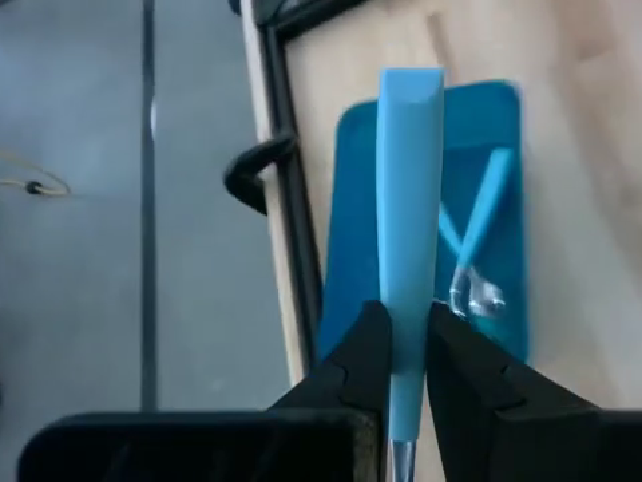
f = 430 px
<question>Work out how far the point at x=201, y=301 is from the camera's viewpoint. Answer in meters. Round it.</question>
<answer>It's about 1.52 meters away.</answer>
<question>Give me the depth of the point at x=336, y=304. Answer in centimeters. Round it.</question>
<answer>Roughly 28 centimeters.</answer>
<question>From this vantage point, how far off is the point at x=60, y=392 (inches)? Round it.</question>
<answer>Close to 68 inches.</answer>
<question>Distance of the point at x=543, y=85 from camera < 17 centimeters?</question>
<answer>nope</answer>
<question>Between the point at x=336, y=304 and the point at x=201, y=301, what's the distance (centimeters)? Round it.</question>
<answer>Just about 131 centimeters.</answer>
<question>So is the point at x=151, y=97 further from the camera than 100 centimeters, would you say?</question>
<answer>yep</answer>
